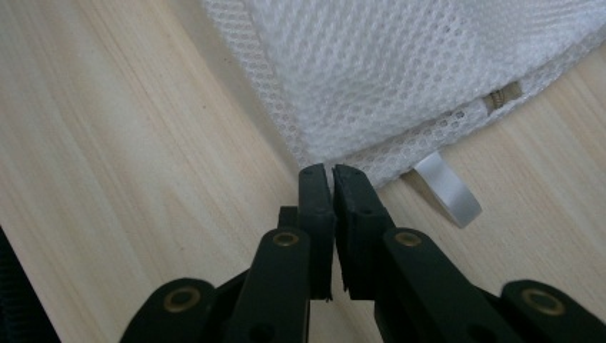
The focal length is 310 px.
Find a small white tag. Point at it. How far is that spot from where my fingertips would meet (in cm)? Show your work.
Where the fingertips would meet: at (327, 189), depth ≈ 11.2 cm
Small white tag: at (453, 195), depth ≈ 11.8 cm
Forward = object depth - fingertip depth = 11.8 - 11.2 = 0.6 cm
Right of the fingertips ≈ 4.9 cm
Down from the fingertips ≈ 0.3 cm
Straight-line distance = √(forward² + right² + down²) = √(0.6² + 4.9² + 0.3²) = 4.9 cm
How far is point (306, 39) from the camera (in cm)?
11.1
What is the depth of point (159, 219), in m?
0.124
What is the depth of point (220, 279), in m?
0.121
